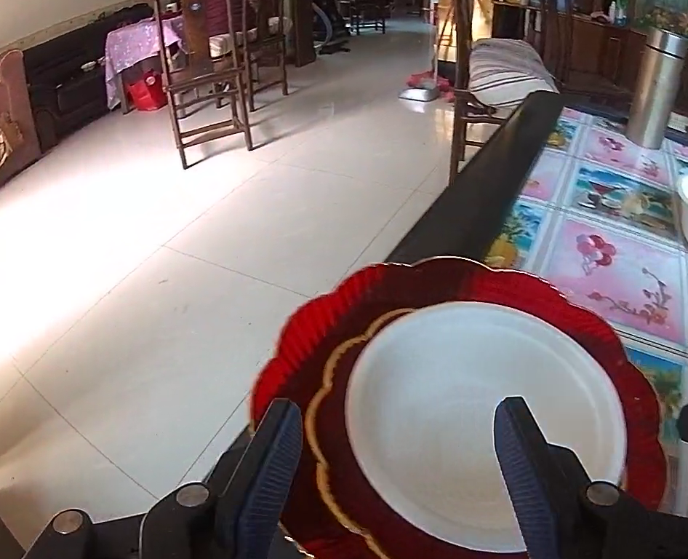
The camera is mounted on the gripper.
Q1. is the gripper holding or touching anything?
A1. Nothing clearly gripped; fingers are open in front of the dish

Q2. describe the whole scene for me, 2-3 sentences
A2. A white dish sits on red, scalloped, gold-rimmed plates at the edge of a table with a colourful patterned cover, with the gripper fingers in front of it. A metal flask stands further along the table. Behind is a bright room with a shiny tiled floor, wooden chairs, a dark sofa and a small table with a pink cloth.

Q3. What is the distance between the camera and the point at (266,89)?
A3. 133.1 in

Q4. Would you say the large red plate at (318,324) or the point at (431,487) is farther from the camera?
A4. the large red plate at (318,324)

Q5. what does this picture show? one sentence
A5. A gripper's view of a white dish on red scalloped plates at a table edge, with a tiled living area behind.

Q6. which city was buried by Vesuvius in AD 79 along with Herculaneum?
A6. Pompeii was buried by that eruption.

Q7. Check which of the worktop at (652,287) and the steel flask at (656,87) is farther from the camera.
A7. the steel flask

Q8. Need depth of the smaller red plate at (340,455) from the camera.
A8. 7.7 in

